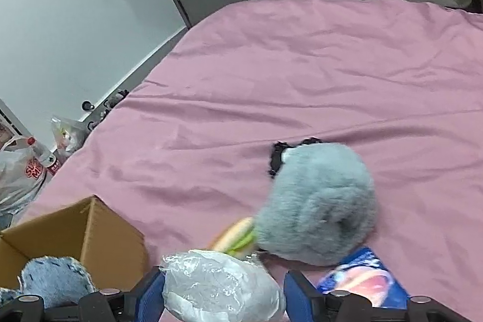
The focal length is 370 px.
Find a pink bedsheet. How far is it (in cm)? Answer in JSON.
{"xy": [479, 123], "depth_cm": 29.9}
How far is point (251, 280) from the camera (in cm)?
12.9
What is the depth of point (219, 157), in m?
0.417
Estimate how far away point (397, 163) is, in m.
0.315
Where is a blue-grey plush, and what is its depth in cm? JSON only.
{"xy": [319, 211], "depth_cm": 24.2}
